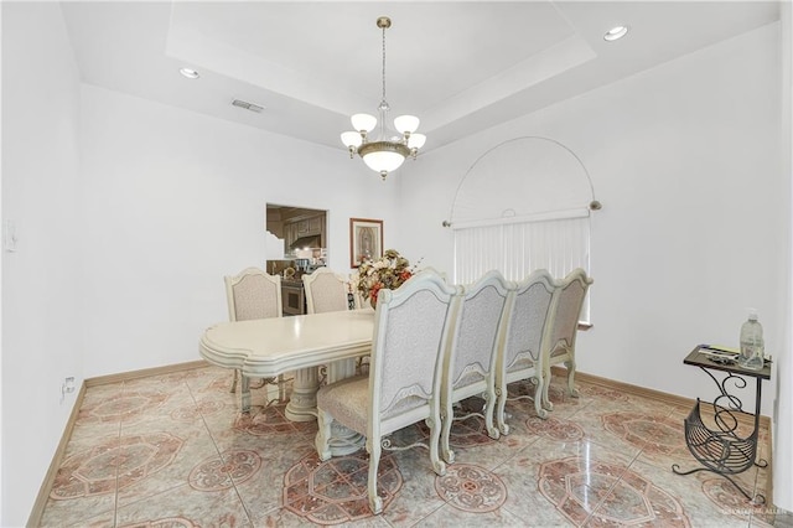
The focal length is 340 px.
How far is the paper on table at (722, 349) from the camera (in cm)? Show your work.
Endpoints: (701, 346), (739, 352)
Physical size ~ 23.0 cm
Size in pixels = sqrt((739 - 701)**2 + (352 - 346)**2) = 38 px
Depth = focal length * physical size / size in pixels = 340 * 23.0 / 38 = 205.8 cm
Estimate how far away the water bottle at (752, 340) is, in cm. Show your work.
Endpoints: (753, 311), (750, 370)
Physical size ~ 31.5 cm
Size in pixels = sqrt((753 - 750)**2 + (370 - 311)**2) = 59 px
Depth = focal length * physical size / size in pixels = 340 * 31.5 / 59 = 181.5 cm
